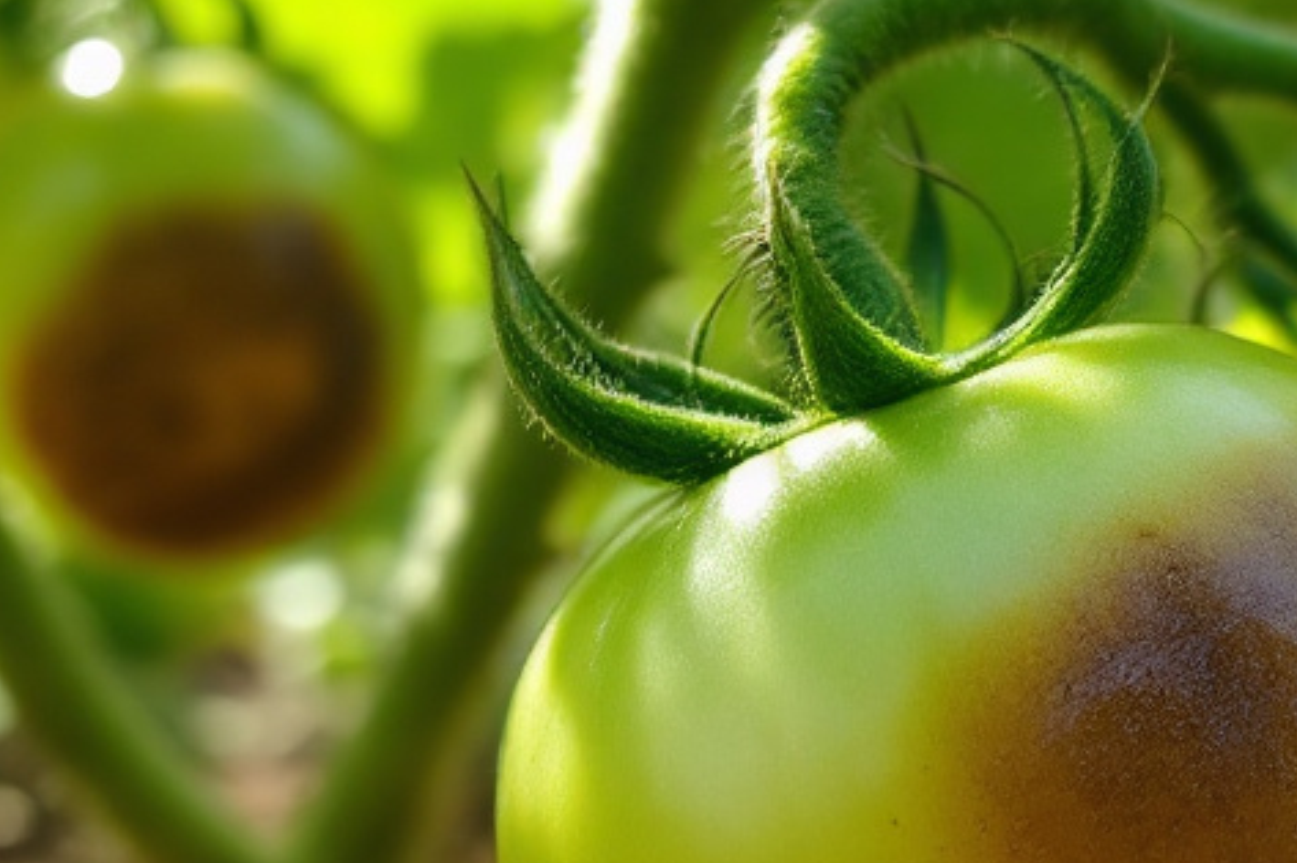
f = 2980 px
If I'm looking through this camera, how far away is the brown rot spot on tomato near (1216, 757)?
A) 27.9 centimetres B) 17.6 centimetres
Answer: B)
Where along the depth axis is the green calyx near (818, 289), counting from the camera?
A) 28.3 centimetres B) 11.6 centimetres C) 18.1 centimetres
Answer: C)
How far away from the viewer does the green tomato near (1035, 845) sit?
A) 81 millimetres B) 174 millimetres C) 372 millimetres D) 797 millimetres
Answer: B)
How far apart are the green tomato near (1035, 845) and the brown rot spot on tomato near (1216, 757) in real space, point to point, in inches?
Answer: 0.5 inches
